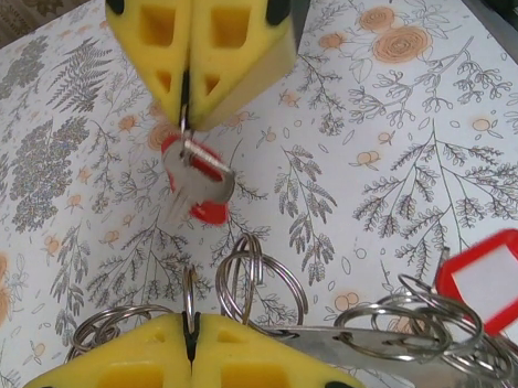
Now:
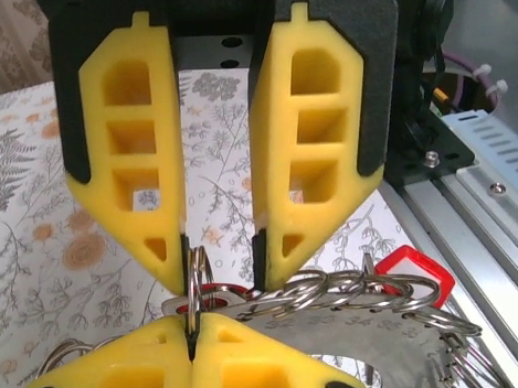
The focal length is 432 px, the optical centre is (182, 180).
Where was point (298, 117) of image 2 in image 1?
moved
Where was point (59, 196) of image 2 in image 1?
[137, 89]
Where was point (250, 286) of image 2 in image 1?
[331, 139]
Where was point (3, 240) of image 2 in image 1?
[94, 136]
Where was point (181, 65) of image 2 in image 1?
moved
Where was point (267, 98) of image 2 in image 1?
moved
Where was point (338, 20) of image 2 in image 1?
out of view
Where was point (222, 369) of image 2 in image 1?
on the gripper
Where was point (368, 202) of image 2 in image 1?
[465, 35]
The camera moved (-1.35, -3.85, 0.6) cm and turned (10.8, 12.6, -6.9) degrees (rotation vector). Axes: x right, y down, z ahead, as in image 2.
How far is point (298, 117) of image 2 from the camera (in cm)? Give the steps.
In image 1: it moved, so can't triangulate
Depth by eye ≈ 9.6 cm
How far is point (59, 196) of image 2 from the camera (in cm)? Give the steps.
In image 1: (137, 89)
Lens distortion: small
Corrected for the turn = (137, 89) rotated by (-10.8, -12.6, 6.9) degrees = (46, 159)
Parallax in y = 159 - 196 = -37 px
Pixels from centre = 159 - 180 = -21 px
Depth = (focal length * move down - pixels from centre * move ahead) / parallax = (432 * (-3.85) - (-21) * 0.6) / (-37) = (-1663.2 - (-12.6)) / (-37) = -1650.6 / (-37) = 44.6 cm
